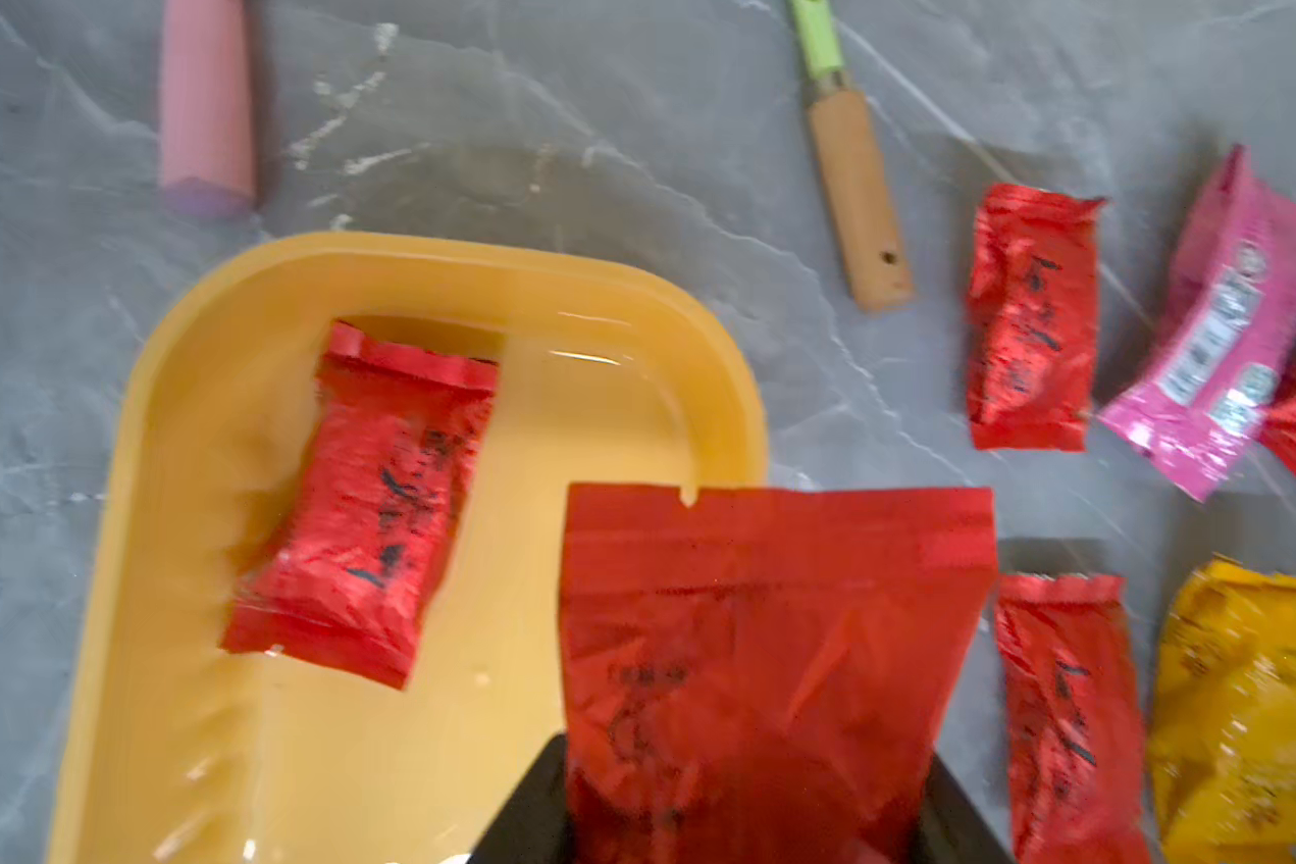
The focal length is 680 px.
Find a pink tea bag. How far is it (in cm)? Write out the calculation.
Pixel: (1193, 403)
Endpoints: (1158, 469), (1281, 196)
Apparent span = √((1281 − 1158)² + (469 − 196)²) = 299 px
Actual span ≈ 12.4 cm
Depth = focal length × actual span / apparent span = 680 × 12.4 / 299 = 28.2 cm
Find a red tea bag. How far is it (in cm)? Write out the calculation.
Pixel: (1057, 620)
Endpoints: (1009, 731), (1140, 720)
Apparent span = √((1140 − 1009)² + (731 − 720)²) = 131 px
Actual span ≈ 4.6 cm
Depth = focal length × actual span / apparent span = 680 × 4.6 / 131 = 23.9 cm
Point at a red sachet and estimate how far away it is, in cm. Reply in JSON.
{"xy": [337, 599], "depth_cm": 20.3}
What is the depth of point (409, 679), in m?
0.23
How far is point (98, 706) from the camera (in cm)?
16.3
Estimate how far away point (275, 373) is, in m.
0.21
